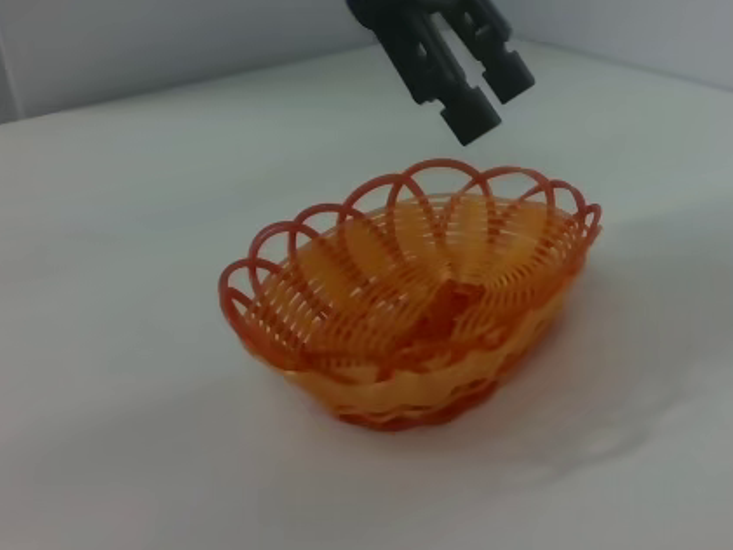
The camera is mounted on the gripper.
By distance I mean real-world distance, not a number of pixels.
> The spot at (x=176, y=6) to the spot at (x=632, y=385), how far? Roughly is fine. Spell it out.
Sixty-two centimetres.
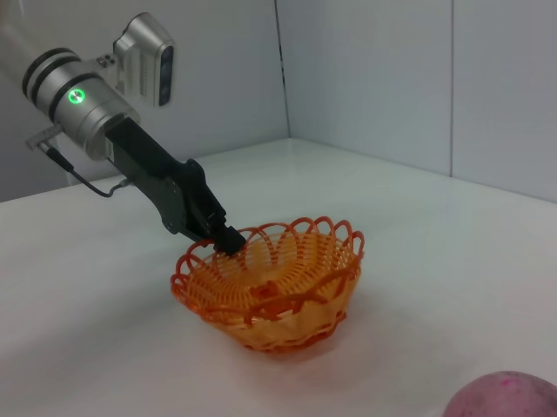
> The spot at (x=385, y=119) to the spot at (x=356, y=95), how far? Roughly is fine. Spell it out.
Seven centimetres.
